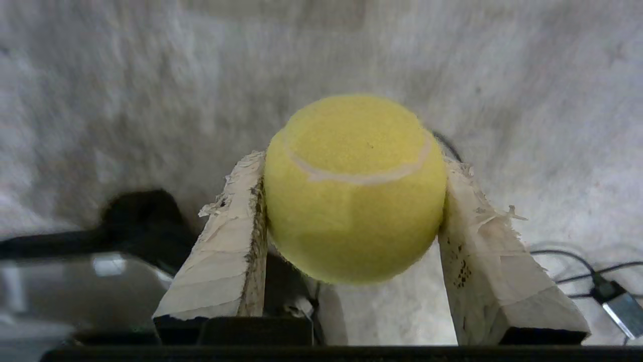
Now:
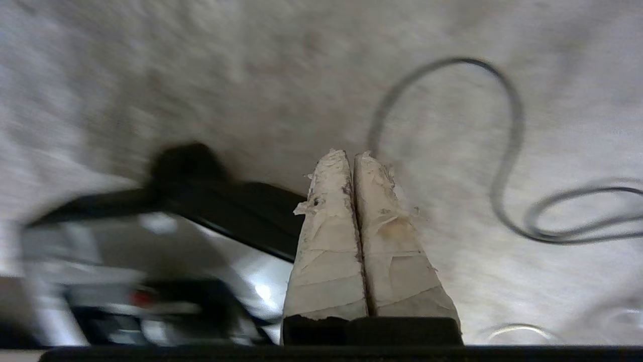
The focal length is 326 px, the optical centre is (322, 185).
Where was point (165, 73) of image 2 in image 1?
[135, 119]
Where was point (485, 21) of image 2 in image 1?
[433, 98]
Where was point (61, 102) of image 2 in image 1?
[15, 140]
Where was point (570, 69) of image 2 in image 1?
[504, 143]
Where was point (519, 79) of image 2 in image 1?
[464, 149]
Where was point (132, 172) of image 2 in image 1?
[81, 217]
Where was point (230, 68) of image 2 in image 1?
[202, 120]
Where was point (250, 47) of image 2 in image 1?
[224, 103]
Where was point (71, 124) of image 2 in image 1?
[21, 164]
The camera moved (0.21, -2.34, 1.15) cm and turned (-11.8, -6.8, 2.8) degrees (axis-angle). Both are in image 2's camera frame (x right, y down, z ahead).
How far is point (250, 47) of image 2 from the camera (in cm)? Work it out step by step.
In image 1: (224, 103)
Lens distortion: small
Corrected for the turn = (224, 103) rotated by (11.8, 6.8, -2.8) degrees = (254, 35)
Parallax in y = 35 - 47 = -12 px
Pixels from centre = 35 - 185 = -150 px
Depth = (focal length · move down - pixels from centre · move ahead) / parallax = (326 · (-2.34) - (-150) · 1.15) / (-12) = (-762.84 - (-172.5)) / (-12) = -590.34 / (-12) = 49.2 cm
